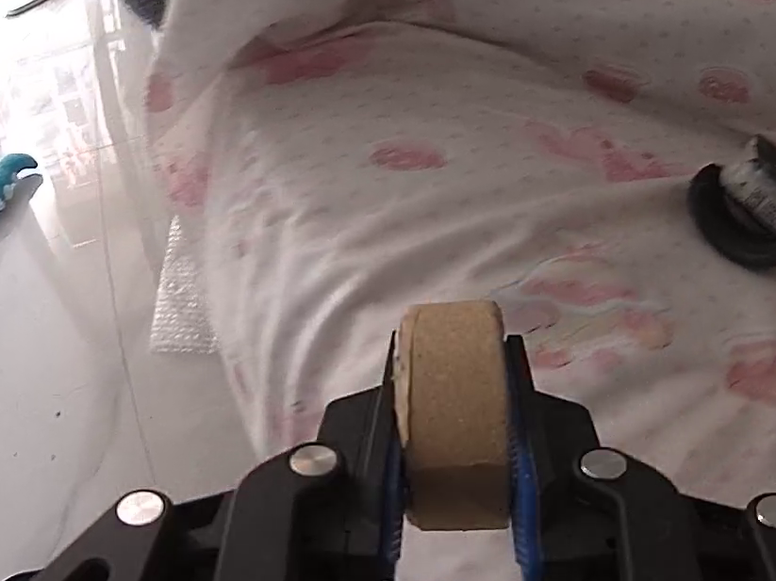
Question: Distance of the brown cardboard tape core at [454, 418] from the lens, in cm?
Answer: 8.9

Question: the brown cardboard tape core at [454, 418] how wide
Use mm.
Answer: 19

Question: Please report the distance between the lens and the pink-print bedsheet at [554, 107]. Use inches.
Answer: 11.1

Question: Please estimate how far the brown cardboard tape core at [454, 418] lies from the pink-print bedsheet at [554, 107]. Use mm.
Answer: 214

